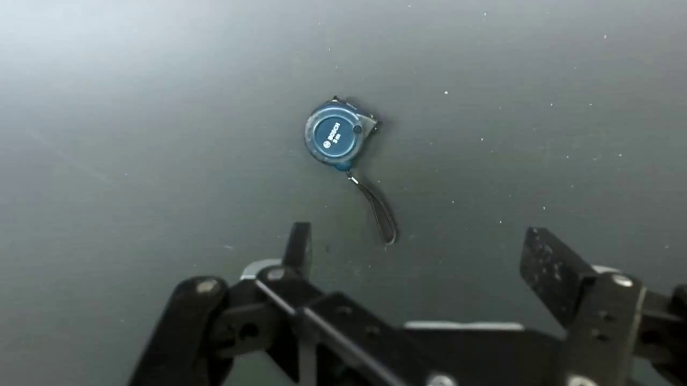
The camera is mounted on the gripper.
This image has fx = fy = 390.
> Point to the tape, then give the depth in mm.
(333,134), 373 millimetres
> Find out if pixel (370,183) is farther than 600 millimetres from the camera
no
